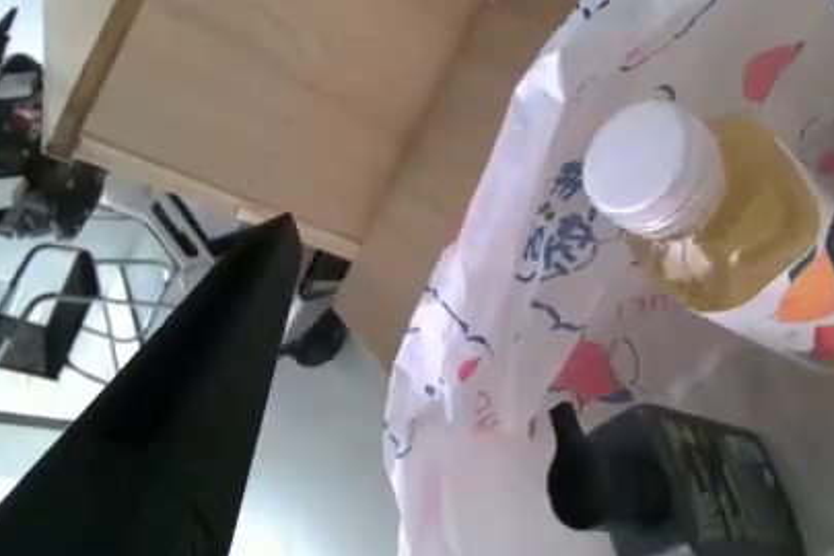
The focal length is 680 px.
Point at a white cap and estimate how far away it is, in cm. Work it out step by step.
Location: (655, 174)
Edge pixels: (606, 122), (704, 220)
Size in the image = sqrt((704 - 606)**2 + (220 - 122)**2) = 139 px
Real size ~ 4.2 cm
Depth = focal length * real size / size in the image = 680 * 4.2 / 139 = 20.5 cm
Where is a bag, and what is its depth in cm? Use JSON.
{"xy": [795, 11], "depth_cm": 25.5}
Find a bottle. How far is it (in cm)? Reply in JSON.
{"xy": [664, 482], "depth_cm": 24.8}
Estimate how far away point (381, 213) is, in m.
0.688
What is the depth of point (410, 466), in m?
0.276
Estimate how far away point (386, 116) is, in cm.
63.7
